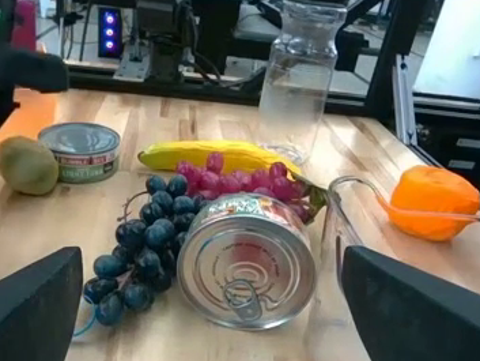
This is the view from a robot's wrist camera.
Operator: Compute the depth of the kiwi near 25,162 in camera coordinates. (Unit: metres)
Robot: Estimated at 0.389 metres.
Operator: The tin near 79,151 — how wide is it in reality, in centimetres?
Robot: 6.4 centimetres wide.
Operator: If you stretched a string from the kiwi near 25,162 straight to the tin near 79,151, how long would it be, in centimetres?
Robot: Somewhere around 5.6 centimetres.
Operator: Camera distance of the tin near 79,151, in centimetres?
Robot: Depth: 42.6 centimetres.
